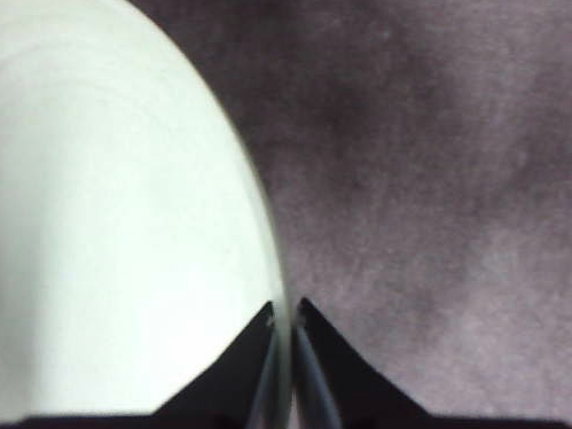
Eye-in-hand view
(1) The spot at pixel column 248, row 340 or the spot at pixel column 162, row 45: which one is farther away from the camera? Tell me briefly.
Solution: The spot at pixel column 162, row 45 is farther.
(2) How far is the spot at pixel column 114, row 142 from where the picture was taken? I need it in cm. Tell me briefly.
Solution: Roughly 16.5 centimetres from the viewpoint.
(3) I'd like the distance from the camera to the spot at pixel column 503, row 71. I need it in cm. Tell me briefly.
Solution: It's 16.8 centimetres away.
(4) Tell me the distance between the camera and the spot at pixel column 98, row 179. I need it in cm. Tell me briefly.
Solution: About 17.1 centimetres from the camera.
